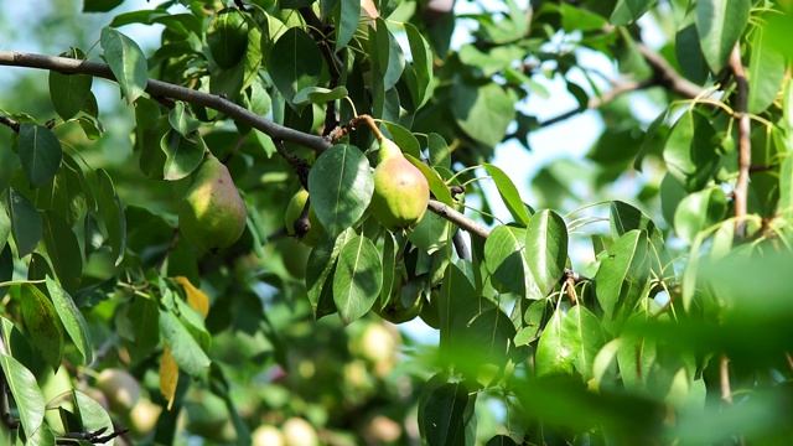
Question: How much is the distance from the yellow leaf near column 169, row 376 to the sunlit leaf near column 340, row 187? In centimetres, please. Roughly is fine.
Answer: Somewhere around 58 centimetres.

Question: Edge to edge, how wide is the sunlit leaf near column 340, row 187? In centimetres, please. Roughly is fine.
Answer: The sunlit leaf near column 340, row 187: about 4 centimetres.

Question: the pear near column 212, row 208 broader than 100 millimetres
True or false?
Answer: False

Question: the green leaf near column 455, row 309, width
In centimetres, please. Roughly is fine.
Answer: Somewhere near 3 centimetres.

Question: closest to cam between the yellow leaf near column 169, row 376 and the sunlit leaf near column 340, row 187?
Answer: Closer: the sunlit leaf

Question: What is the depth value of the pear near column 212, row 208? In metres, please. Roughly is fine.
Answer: It's 1.28 metres away.

